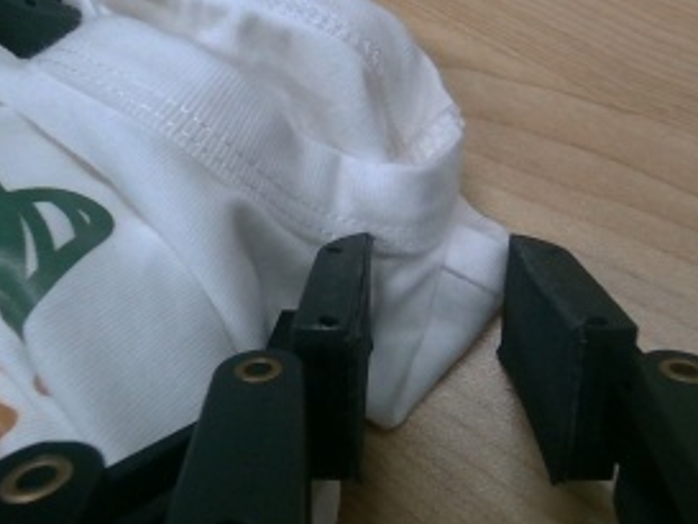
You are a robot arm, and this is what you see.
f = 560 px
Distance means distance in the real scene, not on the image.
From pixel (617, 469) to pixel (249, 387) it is 4.8 centimetres.
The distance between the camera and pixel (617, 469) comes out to 7.0 centimetres.
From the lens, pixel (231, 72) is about 9.4 centimetres away.
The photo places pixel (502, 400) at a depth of 10.6 centimetres.
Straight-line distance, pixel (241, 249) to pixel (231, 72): 3.0 centimetres.
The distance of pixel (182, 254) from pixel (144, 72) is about 3.2 centimetres.
